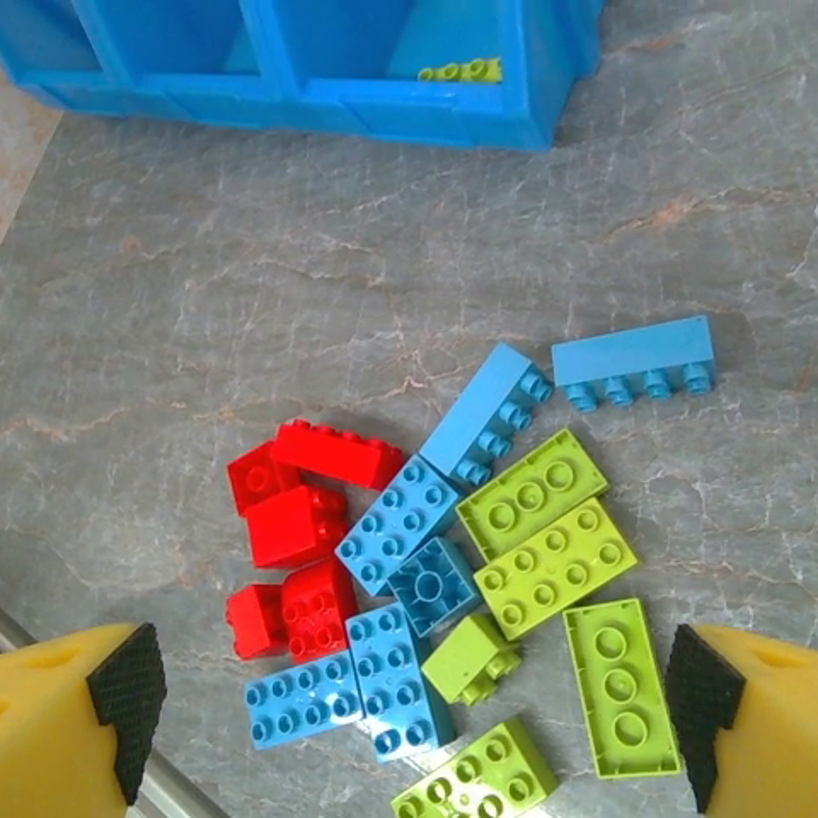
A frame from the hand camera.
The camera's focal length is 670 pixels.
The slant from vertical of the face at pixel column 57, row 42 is 1°.
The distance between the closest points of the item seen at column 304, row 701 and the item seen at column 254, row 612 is 0.9 centimetres.
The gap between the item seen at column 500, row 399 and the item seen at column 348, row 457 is 2.1 centimetres.
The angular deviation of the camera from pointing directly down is 31°.
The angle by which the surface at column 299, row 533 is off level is 2°.
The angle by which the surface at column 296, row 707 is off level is 5°.
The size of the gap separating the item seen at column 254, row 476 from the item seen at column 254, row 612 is 3.9 centimetres.
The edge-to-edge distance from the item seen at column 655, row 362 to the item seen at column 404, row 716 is 11.9 centimetres.
